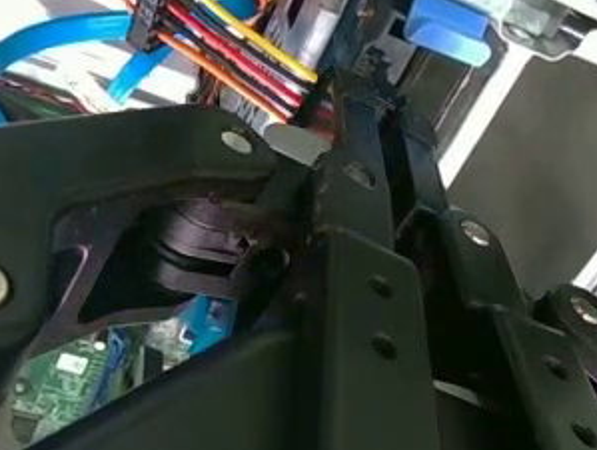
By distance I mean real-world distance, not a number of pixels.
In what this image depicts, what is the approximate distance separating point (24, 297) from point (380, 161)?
68 mm

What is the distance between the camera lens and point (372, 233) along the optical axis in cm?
10.7

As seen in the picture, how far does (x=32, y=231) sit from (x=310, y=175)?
0.161 ft

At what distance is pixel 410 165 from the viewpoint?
135 mm

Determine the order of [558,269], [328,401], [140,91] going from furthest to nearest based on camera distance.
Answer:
1. [140,91]
2. [558,269]
3. [328,401]

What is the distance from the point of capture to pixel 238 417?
0.076m

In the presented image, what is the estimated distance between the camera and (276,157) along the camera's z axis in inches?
4.67

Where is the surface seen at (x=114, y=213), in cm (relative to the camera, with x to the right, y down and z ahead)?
(-2.1, -0.1, 9.4)

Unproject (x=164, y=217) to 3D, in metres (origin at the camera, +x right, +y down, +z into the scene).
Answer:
(-0.018, -0.001, 0.107)

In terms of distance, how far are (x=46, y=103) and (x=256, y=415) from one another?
0.736 feet

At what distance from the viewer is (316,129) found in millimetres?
146

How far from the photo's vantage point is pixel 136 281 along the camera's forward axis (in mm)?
112

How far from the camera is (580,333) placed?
0.113 m

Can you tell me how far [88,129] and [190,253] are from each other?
25mm

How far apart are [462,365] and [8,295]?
0.058 m

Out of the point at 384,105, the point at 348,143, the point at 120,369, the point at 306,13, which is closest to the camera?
the point at 348,143

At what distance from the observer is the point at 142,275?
0.112 m

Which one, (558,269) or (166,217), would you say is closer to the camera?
(166,217)

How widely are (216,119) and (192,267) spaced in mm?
21

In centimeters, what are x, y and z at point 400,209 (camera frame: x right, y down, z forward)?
(1.7, -0.3, 13.0)

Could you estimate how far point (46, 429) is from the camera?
0.419m

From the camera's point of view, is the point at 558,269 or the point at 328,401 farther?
the point at 558,269

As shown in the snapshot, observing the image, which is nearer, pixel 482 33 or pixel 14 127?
pixel 14 127
